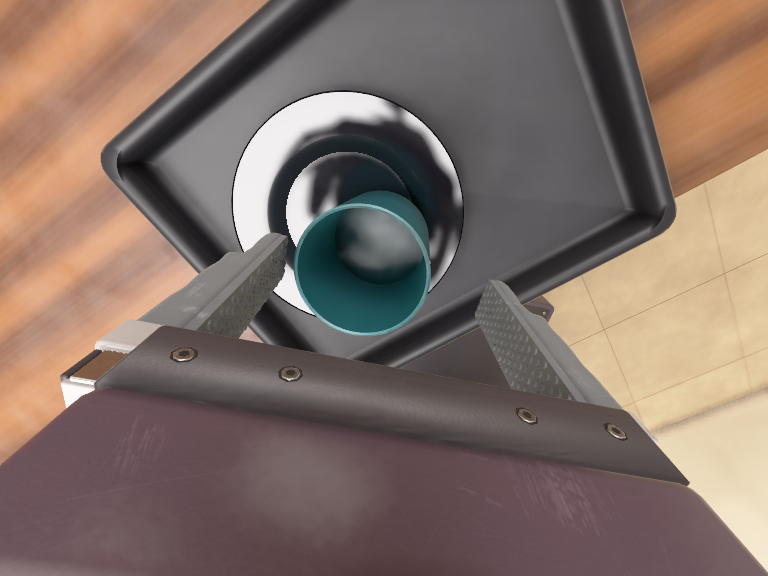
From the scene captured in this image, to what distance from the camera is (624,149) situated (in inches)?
8.59

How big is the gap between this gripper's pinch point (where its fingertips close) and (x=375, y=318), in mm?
27

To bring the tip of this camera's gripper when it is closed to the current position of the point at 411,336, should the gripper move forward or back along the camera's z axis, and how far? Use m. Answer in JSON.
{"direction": "forward", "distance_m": 0.094}

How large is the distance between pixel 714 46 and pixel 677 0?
1.53 inches

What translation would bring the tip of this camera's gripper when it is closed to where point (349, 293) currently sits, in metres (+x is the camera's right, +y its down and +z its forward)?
(-0.024, 0.009, 0.037)

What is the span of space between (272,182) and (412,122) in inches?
3.88

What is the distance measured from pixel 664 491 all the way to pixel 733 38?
294mm

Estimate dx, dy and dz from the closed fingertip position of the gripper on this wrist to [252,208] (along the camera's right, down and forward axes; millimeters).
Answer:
(-91, -49, 43)

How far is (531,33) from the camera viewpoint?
0.657 ft

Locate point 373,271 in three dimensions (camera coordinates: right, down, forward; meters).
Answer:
(-0.008, -0.012, 0.249)

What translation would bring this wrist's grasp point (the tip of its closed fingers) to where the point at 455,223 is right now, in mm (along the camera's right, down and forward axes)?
(49, -39, 48)

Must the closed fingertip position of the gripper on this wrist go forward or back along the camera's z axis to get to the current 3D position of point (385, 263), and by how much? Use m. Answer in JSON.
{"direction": "forward", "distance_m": 0.060}

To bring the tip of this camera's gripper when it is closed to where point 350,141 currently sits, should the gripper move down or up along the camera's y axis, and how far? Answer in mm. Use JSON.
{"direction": "up", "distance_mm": 88}

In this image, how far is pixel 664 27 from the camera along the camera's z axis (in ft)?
0.68

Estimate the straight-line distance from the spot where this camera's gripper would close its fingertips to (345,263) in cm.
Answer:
7.1

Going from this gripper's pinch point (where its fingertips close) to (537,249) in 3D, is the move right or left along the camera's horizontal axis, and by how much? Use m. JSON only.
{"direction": "right", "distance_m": 0.117}

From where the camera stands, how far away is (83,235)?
0.26m

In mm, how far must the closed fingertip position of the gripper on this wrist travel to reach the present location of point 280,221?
101

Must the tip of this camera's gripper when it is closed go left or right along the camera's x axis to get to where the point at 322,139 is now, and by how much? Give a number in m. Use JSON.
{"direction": "left", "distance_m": 0.040}

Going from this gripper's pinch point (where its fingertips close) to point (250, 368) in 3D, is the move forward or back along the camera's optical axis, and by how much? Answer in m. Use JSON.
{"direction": "back", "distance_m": 0.120}
